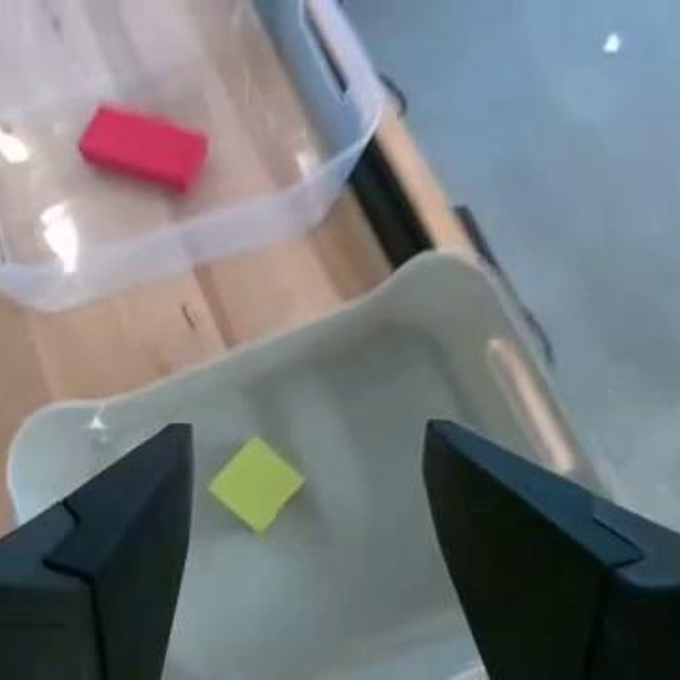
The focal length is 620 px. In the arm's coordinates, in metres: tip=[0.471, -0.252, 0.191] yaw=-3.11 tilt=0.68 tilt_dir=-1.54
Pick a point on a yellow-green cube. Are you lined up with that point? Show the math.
Yellow-green cube: at (255, 484)
Going straight down, the gripper lands at: (279, 504)
Offset right in the picture ≈ -0.010 m
Offset up in the picture ≈ 0.008 m
Picture right, in the arm's axes = (cos(yaw), sin(yaw)) = (cos(-3.11), sin(-3.11)) = (-1.000, -0.032)
Picture up, in the arm's axes = (-sin(yaw), cos(yaw)) = (0.032, -1.000)
Move = offset right × picture right + offset up × picture up = -0.010 × (-1.000, -0.032) + 0.008 × (0.032, -1.000) = (0.010, -0.008) m
New position = tip + move = (0.471, -0.252) + (0.010, -0.008) = (0.481, -0.260) m
Distance to move = √(0.010² + (-0.008)²) = 0.013 m
Lined up (within 0.02 m)? 0.013 < 0.02, so yes
